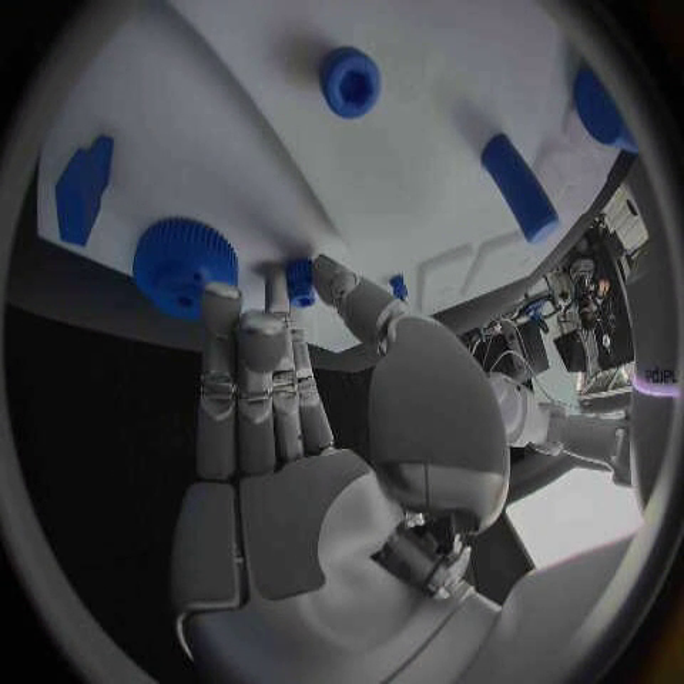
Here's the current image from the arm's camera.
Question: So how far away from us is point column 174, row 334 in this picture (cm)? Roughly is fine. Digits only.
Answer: 17

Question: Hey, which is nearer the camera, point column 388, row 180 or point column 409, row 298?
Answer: point column 388, row 180

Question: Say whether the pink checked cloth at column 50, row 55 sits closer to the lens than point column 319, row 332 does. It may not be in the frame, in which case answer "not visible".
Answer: not visible

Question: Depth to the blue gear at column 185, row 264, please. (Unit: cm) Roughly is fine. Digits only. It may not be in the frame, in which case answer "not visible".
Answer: 7

